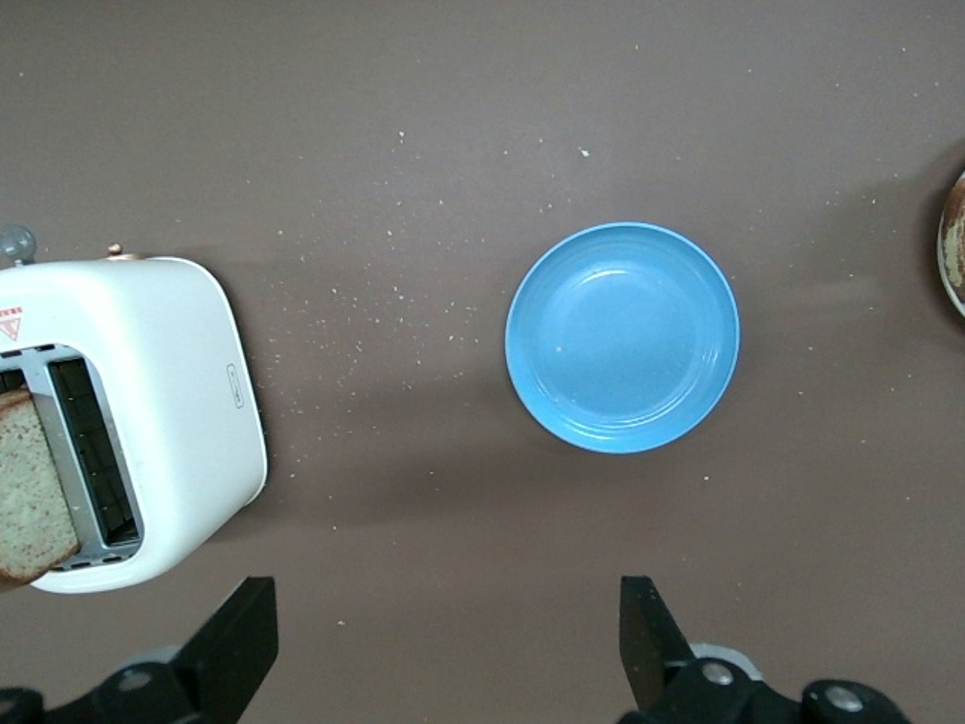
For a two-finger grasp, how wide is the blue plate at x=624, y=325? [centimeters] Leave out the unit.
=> 19.7
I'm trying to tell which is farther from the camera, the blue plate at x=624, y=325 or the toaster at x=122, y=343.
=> blue plate
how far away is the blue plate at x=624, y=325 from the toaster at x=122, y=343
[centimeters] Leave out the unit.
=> 37.9
